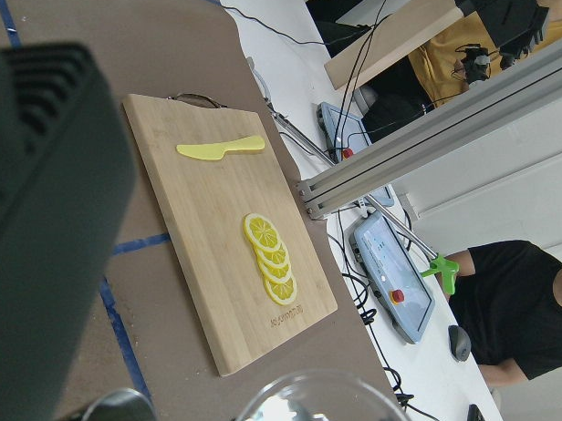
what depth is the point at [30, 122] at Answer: The depth is 6.6 cm.
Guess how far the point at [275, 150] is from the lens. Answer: The point at [275, 150] sits about 68.4 cm away.
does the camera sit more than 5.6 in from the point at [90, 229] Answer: no
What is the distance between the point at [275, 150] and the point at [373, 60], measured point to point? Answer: I'd say 70.5 cm.
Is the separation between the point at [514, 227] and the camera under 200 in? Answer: yes
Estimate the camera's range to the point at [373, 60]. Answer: Depth: 123.3 cm.
